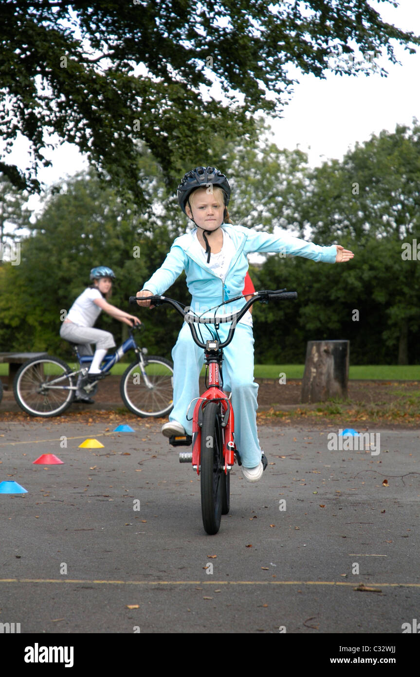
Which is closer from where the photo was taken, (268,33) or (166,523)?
(166,523)

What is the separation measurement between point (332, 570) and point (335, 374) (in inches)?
335

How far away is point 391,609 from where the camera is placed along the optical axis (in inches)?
118

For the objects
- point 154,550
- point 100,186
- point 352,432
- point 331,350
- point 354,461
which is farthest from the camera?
point 100,186

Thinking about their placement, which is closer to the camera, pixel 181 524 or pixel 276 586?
pixel 276 586

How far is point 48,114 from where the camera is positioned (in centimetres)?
1365

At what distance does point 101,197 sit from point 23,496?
121 feet

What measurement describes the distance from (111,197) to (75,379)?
30.4 m

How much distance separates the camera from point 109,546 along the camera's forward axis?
3996mm

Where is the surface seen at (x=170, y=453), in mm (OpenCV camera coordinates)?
(-386, 1122, 7605)

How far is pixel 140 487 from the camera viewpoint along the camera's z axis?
5.77 meters

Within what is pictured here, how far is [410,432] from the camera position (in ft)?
30.0

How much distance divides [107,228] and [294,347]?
449 inches

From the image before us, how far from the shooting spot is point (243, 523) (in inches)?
181

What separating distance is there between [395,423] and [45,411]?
15.3 feet

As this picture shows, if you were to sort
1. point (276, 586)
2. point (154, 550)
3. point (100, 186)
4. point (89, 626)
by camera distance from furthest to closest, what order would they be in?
point (100, 186), point (154, 550), point (276, 586), point (89, 626)

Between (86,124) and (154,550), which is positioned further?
(86,124)

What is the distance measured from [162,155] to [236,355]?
9435 millimetres

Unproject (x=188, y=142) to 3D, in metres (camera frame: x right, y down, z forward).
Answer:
(-0.37, -3.27, 13.01)

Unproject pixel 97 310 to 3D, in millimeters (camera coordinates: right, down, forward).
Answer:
(-1577, -398, 10852)

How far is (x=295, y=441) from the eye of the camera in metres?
8.40

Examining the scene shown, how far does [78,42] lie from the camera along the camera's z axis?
37.4 ft

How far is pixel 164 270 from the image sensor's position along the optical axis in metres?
4.59
